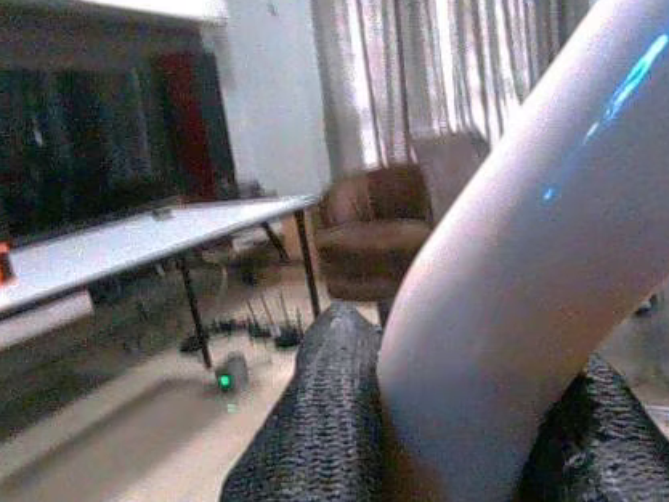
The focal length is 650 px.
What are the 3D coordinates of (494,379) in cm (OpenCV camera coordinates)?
(1.7, 1.4, 6.7)

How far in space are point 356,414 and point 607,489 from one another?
0.03 meters

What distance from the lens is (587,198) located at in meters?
0.06

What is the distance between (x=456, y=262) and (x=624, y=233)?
17 mm

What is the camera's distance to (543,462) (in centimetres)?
6.8

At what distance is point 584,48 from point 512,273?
25 millimetres

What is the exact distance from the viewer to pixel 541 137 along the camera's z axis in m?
0.07

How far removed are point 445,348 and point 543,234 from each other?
1.6 cm

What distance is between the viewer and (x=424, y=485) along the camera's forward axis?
0.239ft

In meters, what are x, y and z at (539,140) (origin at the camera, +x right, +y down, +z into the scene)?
(0.021, -0.011, 0.066)

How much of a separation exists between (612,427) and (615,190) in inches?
1.00

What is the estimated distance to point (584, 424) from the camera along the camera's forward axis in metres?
0.07

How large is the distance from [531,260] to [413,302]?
0.01 meters

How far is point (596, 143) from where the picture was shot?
6.3 centimetres

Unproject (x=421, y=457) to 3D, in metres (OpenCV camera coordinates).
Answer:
(0.010, 0.023, 0.072)

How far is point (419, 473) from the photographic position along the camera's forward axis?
72 mm

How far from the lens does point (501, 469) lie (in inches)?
2.77

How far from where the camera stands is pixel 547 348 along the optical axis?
0.216ft
